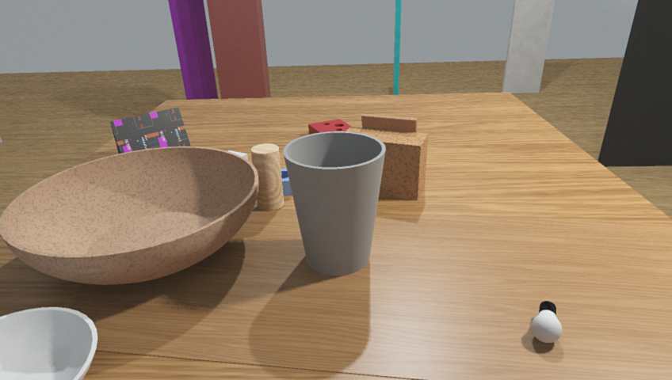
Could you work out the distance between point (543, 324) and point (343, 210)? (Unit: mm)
168

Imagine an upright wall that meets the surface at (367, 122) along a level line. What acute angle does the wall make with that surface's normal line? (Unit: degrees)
77

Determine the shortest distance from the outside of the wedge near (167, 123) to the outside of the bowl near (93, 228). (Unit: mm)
125

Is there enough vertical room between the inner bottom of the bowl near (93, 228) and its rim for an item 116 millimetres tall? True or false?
false

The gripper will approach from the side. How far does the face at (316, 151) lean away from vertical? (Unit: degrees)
7

